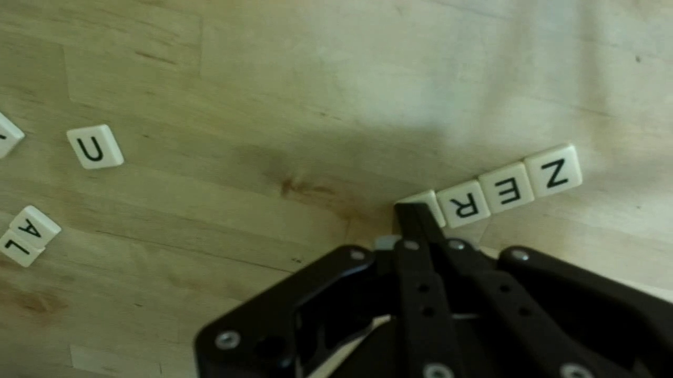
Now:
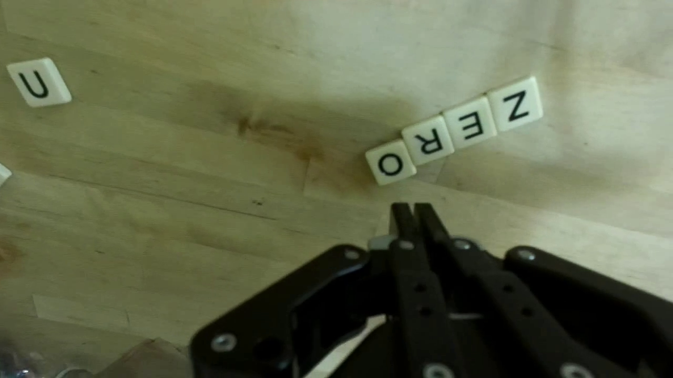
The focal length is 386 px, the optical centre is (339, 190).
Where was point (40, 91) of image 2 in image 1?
[95, 155]
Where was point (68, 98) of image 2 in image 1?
[120, 161]
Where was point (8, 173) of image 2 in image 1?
[58, 229]
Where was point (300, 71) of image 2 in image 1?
[345, 136]
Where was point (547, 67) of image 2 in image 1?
[595, 133]
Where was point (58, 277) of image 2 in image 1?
[95, 328]
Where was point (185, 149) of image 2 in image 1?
[229, 208]
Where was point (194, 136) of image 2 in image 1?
[238, 196]
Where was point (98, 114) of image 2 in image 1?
[147, 175]
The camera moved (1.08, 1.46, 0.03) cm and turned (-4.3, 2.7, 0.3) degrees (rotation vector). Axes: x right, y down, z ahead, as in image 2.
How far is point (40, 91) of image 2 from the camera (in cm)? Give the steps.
In image 1: (95, 155)
Lens distortion: small
Without the rotation = (95, 155) rotated by (4.3, -2.7, -0.3) degrees = (66, 125)
Parallax in y = 125 - 91 = 34 px
Pixels from centre = 125 - 190 = -65 px
Depth = (focal length * move down - pixels from centre * move ahead) / parallax = (386 * 1.46 - (-65) * 0.03) / 34 = (563.56 - (-1.95)) / 34 = 565.51 / 34 = 16.6 cm
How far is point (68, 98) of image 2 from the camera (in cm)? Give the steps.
In image 1: (120, 161)
Lens distortion: small
Without the rotation = (120, 161) rotated by (4.3, -2.7, -0.3) degrees = (93, 132)
Parallax in y = 132 - 98 = 34 px
Pixels from centre = 132 - 190 = -58 px
Depth = (focal length * move down - pixels from centre * move ahead) / parallax = (386 * 1.46 - (-58) * 0.03) / 34 = (563.56 - (-1.74)) / 34 = 565.3 / 34 = 16.6 cm
